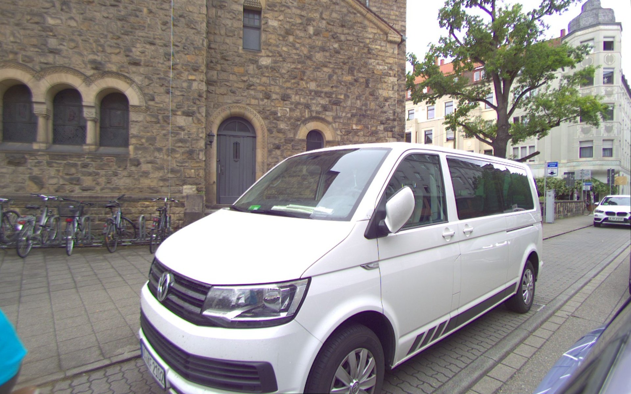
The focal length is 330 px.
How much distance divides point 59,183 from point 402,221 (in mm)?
8564

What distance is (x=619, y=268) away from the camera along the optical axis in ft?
22.3

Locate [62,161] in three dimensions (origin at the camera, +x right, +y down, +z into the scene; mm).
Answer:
(-6097, -760, 7999)

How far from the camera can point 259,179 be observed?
3.47 metres

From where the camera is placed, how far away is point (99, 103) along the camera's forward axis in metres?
8.55

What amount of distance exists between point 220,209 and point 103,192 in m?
6.76

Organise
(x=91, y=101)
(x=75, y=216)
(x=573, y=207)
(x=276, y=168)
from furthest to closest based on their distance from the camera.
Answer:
(x=573, y=207)
(x=91, y=101)
(x=75, y=216)
(x=276, y=168)

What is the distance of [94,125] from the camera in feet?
27.4

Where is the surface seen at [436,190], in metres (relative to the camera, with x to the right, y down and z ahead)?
(1.12, -0.02, 2.93)

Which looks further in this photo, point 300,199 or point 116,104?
point 116,104

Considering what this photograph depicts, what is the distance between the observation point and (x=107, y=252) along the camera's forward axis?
6.96 meters

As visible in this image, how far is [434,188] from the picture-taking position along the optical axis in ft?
9.58

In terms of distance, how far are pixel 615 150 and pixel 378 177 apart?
43.9 meters

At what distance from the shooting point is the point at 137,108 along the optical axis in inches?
333

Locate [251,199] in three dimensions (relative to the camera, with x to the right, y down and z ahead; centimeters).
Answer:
(-61, 6, 336)

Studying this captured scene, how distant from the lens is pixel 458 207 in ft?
9.56

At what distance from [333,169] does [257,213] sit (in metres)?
1.81

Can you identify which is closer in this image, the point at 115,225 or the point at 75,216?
the point at 75,216

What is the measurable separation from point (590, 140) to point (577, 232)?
1136 inches

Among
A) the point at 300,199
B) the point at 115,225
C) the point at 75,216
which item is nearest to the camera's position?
the point at 300,199

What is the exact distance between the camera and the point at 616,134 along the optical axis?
3314 cm

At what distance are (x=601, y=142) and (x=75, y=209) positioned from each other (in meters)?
43.8

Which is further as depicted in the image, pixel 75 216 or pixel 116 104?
pixel 116 104
